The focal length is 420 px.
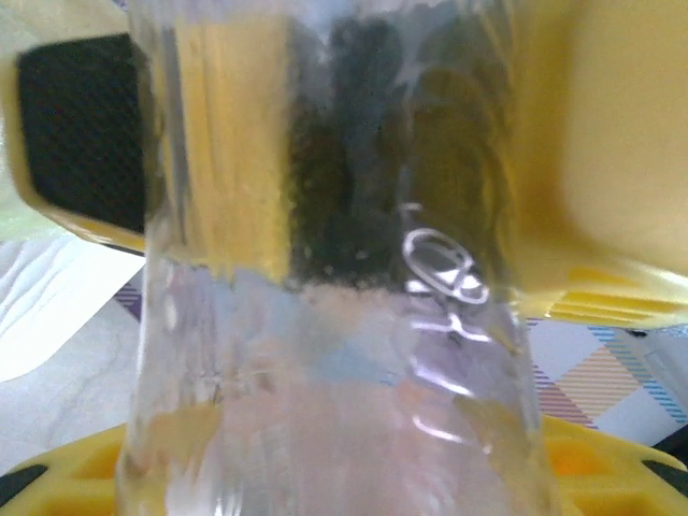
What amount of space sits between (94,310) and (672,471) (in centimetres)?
43.8

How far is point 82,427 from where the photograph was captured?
40.6cm

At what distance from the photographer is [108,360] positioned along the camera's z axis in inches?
19.13

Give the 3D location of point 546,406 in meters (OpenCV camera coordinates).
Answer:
(0.309, 0.218, 0.619)

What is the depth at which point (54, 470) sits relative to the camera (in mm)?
61

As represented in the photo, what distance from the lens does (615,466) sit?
0.061 metres

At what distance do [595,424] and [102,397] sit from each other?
659 millimetres

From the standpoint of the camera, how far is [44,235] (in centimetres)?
27.2

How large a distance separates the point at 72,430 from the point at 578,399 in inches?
25.22

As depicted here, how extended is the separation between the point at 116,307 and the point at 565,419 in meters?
0.659

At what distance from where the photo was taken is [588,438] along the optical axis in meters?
0.069

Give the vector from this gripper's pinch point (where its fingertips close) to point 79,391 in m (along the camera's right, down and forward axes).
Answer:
(-0.268, 0.101, 0.338)

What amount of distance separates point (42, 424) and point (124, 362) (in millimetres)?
123

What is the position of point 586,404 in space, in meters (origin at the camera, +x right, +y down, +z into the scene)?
(0.363, 0.212, 0.610)

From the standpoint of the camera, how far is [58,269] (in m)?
0.303

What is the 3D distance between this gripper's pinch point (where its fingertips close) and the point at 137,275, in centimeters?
62.1

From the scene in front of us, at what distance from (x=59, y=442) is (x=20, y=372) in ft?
0.250

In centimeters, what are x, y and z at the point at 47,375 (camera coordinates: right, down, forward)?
(-29.0, 11.6, 41.7)

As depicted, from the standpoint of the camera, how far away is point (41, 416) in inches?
15.17

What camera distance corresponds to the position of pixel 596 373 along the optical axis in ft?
1.955

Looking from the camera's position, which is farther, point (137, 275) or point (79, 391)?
point (137, 275)
